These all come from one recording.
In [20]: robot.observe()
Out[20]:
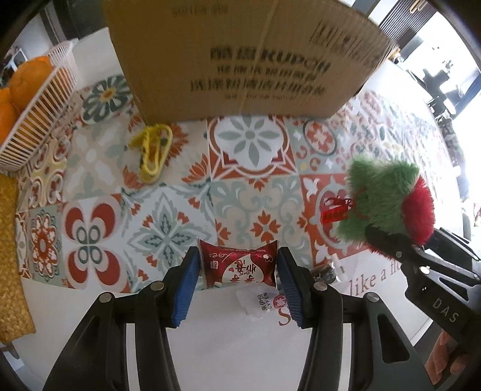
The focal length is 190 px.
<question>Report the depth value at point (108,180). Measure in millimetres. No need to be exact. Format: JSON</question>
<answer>{"result_mm": 158}</answer>
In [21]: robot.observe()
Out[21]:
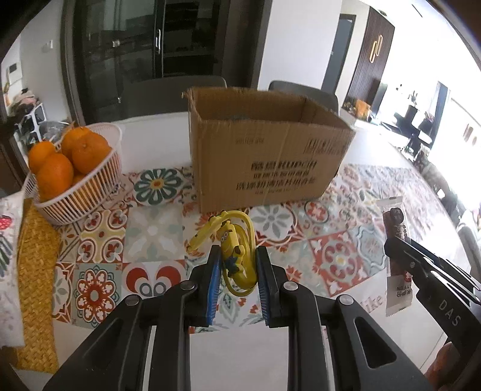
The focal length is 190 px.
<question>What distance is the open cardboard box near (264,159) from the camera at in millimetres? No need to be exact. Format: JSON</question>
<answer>{"result_mm": 223}</answer>
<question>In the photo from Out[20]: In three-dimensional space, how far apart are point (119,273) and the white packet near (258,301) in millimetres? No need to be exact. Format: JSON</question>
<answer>{"result_mm": 135}</answer>
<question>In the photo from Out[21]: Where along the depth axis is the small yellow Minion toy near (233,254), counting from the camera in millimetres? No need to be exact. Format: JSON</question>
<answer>{"result_mm": 103}</answer>
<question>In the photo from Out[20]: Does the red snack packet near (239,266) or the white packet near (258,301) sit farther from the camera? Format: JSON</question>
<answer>{"result": "white packet"}</answer>
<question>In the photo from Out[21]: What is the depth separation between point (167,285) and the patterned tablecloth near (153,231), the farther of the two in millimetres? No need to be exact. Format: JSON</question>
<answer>{"result_mm": 46}</answer>
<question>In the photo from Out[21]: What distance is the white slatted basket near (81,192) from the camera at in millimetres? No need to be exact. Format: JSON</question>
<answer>{"result_mm": 210}</answer>
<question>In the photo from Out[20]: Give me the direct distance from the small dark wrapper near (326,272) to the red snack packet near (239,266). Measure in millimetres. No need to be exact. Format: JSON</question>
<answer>{"result_mm": 103}</answer>
